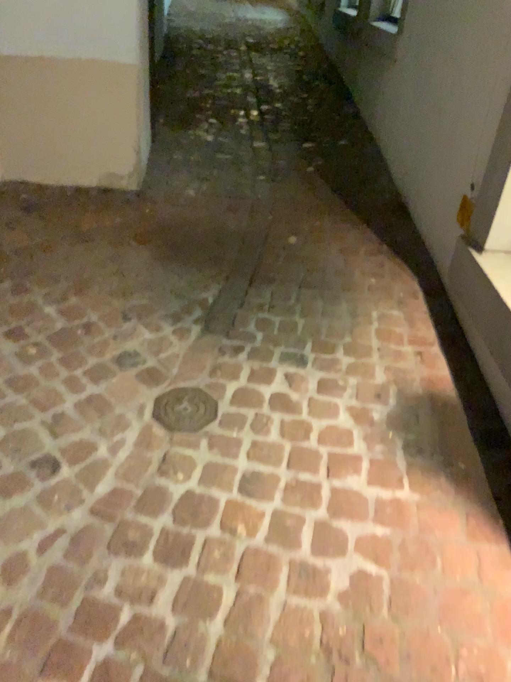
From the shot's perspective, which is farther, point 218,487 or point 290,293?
point 290,293

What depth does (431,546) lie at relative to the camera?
137cm

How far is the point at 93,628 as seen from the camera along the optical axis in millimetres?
1173

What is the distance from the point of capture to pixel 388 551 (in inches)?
53.3

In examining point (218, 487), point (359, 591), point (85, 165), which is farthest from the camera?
point (85, 165)

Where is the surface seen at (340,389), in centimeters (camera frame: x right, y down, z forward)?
(28, 18, 182)

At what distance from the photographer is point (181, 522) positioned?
1.39m

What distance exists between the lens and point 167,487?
57.9 inches

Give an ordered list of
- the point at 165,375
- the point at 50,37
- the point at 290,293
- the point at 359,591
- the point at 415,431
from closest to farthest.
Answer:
the point at 359,591, the point at 415,431, the point at 165,375, the point at 290,293, the point at 50,37

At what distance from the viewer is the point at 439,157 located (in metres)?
2.51

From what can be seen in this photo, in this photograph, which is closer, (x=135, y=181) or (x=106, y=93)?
(x=106, y=93)

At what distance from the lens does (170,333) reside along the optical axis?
201cm

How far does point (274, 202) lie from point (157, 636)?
2.28 metres

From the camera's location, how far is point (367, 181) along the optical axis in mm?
3297

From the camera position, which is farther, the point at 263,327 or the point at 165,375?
the point at 263,327

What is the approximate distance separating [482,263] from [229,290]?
0.94 m

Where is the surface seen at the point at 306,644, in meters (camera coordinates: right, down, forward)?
(0.11, 0.64, 1.18)

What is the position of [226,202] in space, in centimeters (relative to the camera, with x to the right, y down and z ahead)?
(-15, -68, 294)

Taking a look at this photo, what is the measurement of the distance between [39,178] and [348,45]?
9.83 ft

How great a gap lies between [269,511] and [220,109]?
359cm

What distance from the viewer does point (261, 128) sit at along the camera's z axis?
4000 millimetres

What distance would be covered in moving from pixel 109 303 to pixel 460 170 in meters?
1.46

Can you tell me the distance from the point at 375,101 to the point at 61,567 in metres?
3.49
